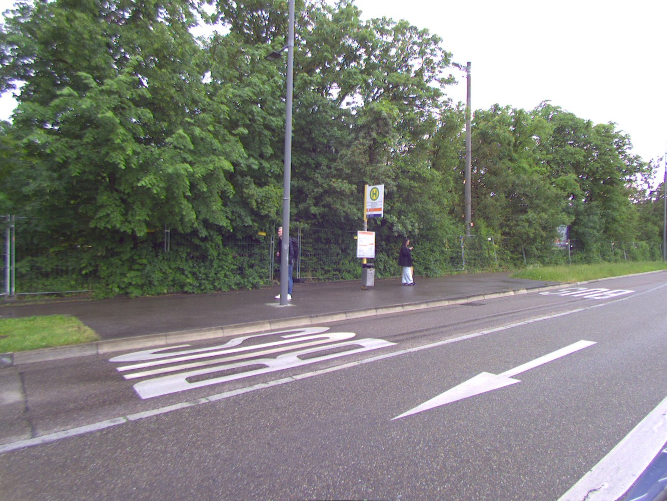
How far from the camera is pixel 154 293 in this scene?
454 inches

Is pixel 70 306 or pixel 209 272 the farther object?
pixel 209 272

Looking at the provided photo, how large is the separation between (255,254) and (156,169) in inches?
192

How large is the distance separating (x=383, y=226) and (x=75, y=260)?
11.6m

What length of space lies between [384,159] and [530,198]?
17.0 metres

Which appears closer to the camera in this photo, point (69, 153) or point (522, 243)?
point (69, 153)

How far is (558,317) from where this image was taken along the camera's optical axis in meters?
9.32

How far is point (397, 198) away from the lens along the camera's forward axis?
17392mm

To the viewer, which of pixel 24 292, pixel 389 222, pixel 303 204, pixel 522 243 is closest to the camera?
pixel 24 292

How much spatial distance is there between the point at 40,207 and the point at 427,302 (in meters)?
9.84

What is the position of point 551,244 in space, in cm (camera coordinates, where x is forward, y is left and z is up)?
(2798, -1496, 41)

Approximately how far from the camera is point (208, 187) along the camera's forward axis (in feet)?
36.0

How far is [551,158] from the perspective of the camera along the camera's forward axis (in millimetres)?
33913

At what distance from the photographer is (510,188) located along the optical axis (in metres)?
28.7

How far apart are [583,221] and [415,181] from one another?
2229cm

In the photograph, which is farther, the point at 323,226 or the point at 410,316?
the point at 323,226

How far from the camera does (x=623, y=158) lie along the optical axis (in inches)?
1325

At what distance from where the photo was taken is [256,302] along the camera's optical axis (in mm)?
10293

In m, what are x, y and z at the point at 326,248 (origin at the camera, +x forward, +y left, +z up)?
(16.58, 0.29, 0.07)

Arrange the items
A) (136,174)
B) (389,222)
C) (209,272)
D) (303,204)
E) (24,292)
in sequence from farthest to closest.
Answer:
(389,222) > (303,204) > (209,272) > (24,292) > (136,174)

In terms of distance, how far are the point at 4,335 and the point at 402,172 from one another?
48.1 ft

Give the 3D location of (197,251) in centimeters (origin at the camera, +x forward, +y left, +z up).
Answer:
(1286, 419, -1)

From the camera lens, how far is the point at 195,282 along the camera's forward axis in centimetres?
1223
